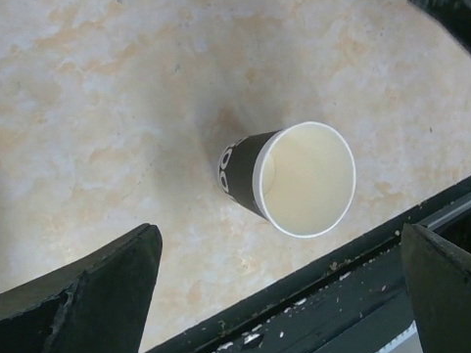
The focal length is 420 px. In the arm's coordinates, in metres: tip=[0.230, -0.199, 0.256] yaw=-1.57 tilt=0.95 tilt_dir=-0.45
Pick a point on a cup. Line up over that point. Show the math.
Cup: at (288, 167)
Spot straight below the gripper: (130, 188)
Gap right in the picture ~ 0.133 m
Gap up in the picture ~ 0.016 m
Picture right, in the arm's axes = (cos(yaw), sin(yaw)) = (cos(-1.57), sin(-1.57)) = (0.001, -1.000)
Picture up, in the arm's axes = (-sin(yaw), cos(yaw)) = (1.000, 0.001)
Move = gap right * picture right + gap up * picture up = 0.133 * (0.001, -1.000) + 0.016 * (1.000, 0.001) = (0.016, -0.133) m
New position = tip + move = (0.230, -0.199) + (0.016, -0.133) = (0.246, -0.332) m
Length of the move = sqrt(0.016**2 + (-0.133)**2) = 0.134 m
Lined up already (within 0.02 m)? 0.134 >= 0.02, so no
